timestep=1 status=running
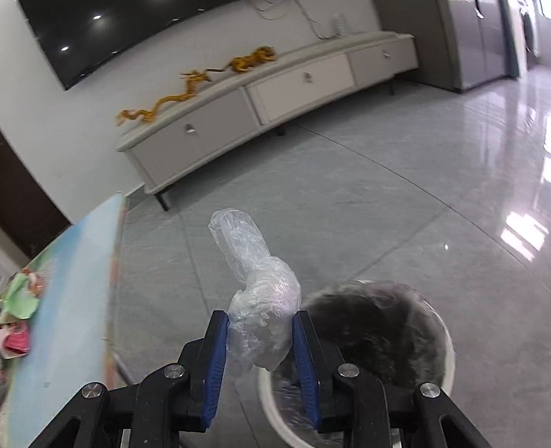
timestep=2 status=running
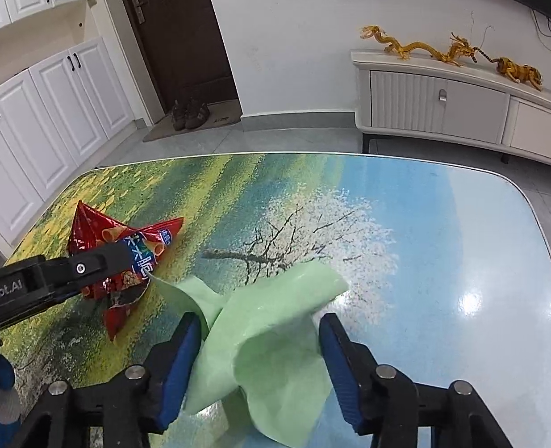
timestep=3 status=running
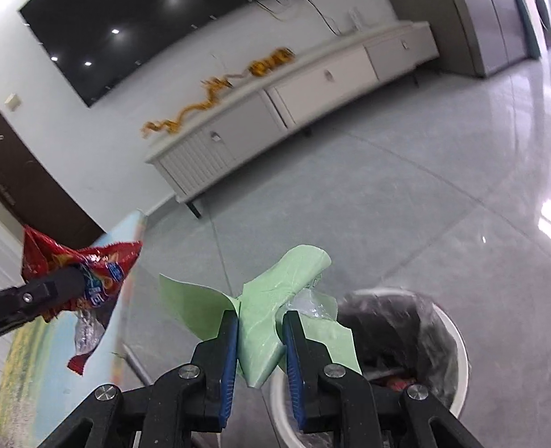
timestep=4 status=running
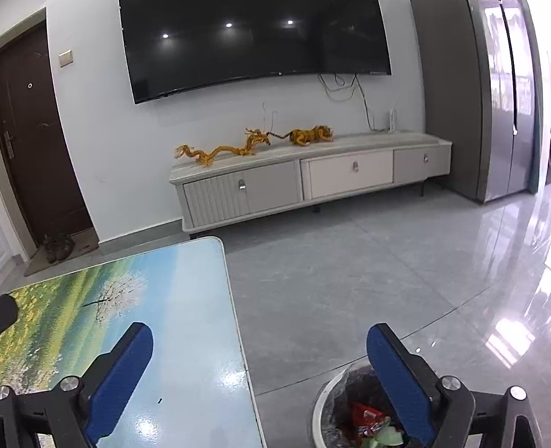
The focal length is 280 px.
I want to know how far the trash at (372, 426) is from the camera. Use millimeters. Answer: 369
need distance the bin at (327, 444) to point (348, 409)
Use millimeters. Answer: 117
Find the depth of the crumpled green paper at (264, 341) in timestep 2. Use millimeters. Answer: 97
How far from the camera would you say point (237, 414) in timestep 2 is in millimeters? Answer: 103
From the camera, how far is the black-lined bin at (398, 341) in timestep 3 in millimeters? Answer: 318
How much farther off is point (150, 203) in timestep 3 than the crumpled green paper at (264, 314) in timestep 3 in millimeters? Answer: 1443
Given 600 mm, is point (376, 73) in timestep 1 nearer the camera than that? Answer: No
